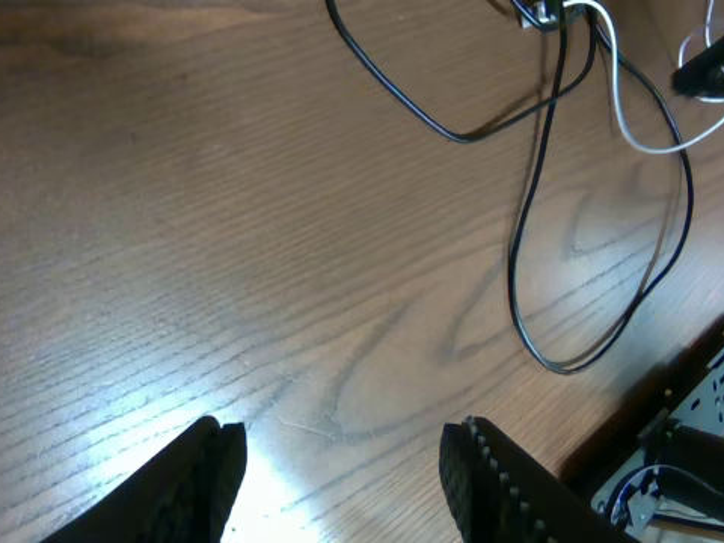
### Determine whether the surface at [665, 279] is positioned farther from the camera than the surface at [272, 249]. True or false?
True.

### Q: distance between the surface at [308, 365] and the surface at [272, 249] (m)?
Roughly 0.069 m.

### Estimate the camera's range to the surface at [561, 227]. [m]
Its depth is about 0.381 m.

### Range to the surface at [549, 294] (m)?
I'd estimate 0.378 m.

